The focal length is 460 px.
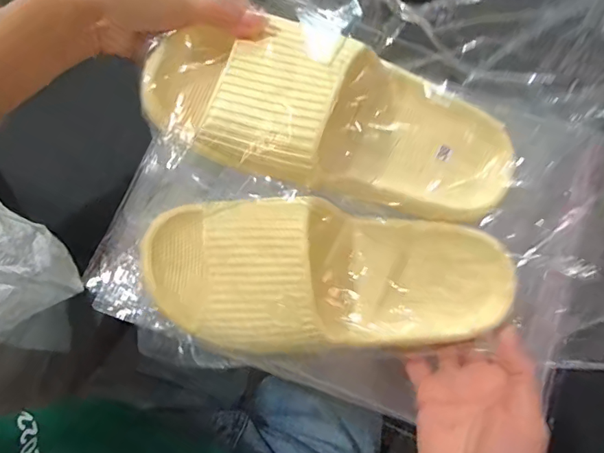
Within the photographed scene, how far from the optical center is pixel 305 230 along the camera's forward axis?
0.916 ft

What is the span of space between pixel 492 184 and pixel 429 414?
0.526ft

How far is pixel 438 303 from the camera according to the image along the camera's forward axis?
1.067 feet

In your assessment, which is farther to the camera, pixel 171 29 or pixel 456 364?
pixel 456 364

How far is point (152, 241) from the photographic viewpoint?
321 mm

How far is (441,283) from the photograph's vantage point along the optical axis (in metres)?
0.328

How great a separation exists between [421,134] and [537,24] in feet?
0.301

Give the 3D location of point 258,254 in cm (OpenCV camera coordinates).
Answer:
(-2.8, 1.8, 29.0)

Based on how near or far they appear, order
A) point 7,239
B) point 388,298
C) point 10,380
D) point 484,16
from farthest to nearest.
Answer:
point 10,380 → point 7,239 → point 388,298 → point 484,16

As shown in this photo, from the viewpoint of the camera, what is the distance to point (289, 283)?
0.930ft

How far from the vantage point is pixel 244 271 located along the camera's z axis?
0.292 meters

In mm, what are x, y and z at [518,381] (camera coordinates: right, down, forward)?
(122, 88, 268)

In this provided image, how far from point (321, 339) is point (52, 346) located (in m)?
0.379

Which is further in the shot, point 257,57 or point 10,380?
point 10,380

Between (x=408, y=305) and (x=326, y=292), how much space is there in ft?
0.228

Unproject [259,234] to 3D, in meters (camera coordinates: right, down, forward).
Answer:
(-0.028, 0.005, 0.293)

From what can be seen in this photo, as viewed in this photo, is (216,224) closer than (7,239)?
Yes

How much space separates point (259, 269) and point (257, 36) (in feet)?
0.481

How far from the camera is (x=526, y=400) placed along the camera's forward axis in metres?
0.261

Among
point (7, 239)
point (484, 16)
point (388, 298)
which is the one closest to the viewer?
point (484, 16)

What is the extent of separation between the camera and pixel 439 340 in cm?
32.0

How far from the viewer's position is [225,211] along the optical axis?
304 millimetres

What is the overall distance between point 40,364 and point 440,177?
467 mm
